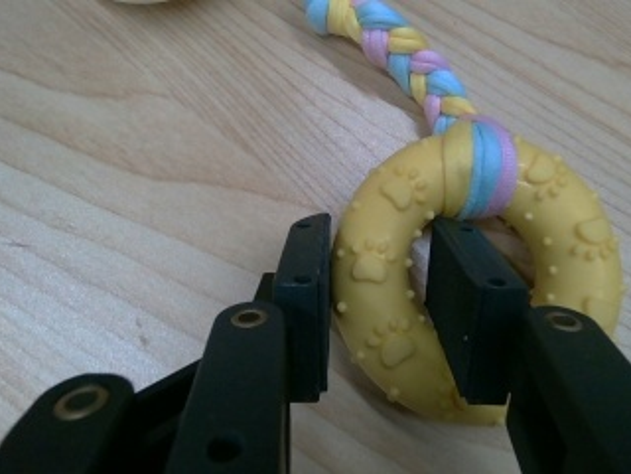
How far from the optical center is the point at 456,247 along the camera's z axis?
8.2cm

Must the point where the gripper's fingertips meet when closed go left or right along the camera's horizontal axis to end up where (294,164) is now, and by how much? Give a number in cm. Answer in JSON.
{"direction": "left", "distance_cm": 2.3}

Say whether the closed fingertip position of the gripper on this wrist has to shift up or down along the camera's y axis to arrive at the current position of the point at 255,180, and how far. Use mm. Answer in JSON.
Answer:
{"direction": "up", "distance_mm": 24}

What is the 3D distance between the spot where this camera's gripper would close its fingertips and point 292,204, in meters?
0.030

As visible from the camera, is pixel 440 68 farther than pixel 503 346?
Yes

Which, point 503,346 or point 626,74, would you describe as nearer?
point 503,346

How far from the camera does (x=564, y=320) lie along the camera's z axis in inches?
2.68

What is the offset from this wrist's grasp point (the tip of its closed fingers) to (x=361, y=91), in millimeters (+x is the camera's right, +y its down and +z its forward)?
(-3, -51, 12)

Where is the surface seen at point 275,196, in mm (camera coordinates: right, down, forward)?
(-11, -11, 119)

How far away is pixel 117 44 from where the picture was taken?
0.417ft

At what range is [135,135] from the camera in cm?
12.2

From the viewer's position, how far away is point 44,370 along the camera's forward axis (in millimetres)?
112

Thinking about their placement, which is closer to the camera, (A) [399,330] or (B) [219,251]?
(A) [399,330]

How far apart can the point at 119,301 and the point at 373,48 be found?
0.096m

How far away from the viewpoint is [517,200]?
8.8 cm

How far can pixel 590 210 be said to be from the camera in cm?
8.4

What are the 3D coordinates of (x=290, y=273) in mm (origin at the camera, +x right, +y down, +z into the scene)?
(-4, 7, 77)

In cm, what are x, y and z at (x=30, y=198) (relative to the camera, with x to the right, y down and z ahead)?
(-7.6, -1.0, 11.9)

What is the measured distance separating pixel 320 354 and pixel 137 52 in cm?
10.3

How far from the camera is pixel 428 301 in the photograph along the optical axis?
0.309 ft

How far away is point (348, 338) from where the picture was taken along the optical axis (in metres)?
0.087

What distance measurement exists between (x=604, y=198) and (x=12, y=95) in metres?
0.170

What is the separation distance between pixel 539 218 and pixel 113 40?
4.90 inches

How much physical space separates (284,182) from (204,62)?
4.3cm
